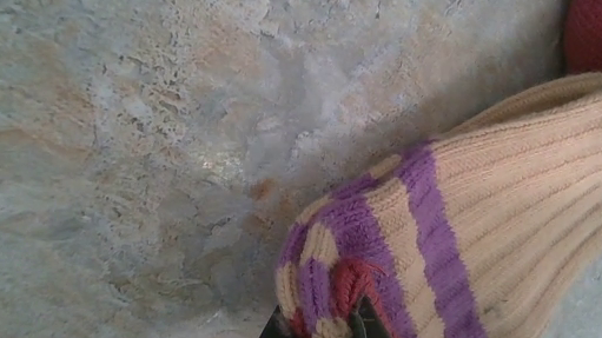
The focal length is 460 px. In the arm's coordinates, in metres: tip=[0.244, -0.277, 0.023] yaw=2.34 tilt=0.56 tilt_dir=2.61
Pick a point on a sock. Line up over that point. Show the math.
Sock: pixel (465, 236)
Spot straight below the gripper: (287, 283)
Gap right in the image ≈ 0.050 m
Gap up in the image ≈ 0.002 m
Image right, in the arm's axes = (cos(yaw), sin(yaw)) = (cos(2.34), sin(2.34)) = (-0.696, 0.718)
Image up, in the arm's axes = (-sin(yaw), cos(yaw)) = (-0.718, -0.696)
Move = gap right × image right + gap up × image up = 0.050 × (-0.696, 0.718) + 0.002 × (-0.718, -0.696) = (-0.036, 0.035) m
Goal = tip + move = (0.244, -0.277) + (-0.036, 0.035) = (0.208, -0.242) m
Distance to move = √((-0.036)² + 0.035²) = 0.050 m
Already lined up (within 0.02 m)? 0.050 ≥ 0.02, so no
